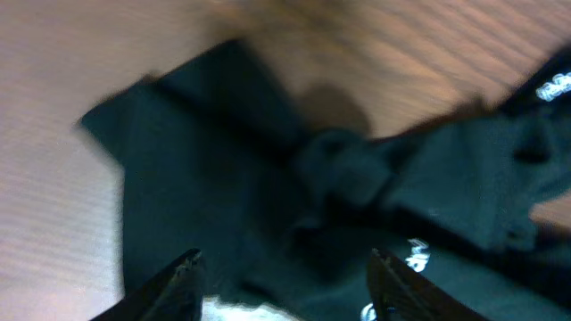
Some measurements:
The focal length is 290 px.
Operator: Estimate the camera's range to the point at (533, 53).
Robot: about 0.205 m
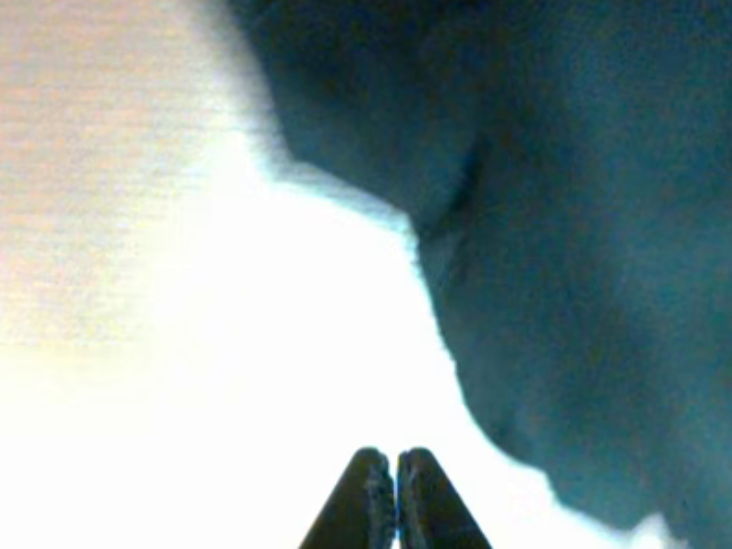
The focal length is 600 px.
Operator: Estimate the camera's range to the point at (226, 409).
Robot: about 0.197 m
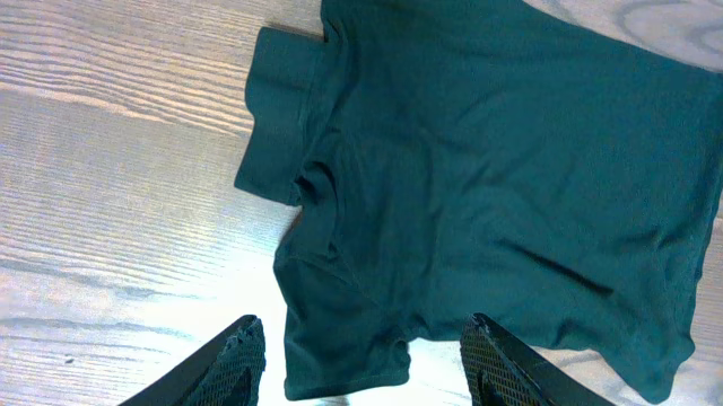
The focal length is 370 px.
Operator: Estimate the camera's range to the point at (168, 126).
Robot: about 0.415 m
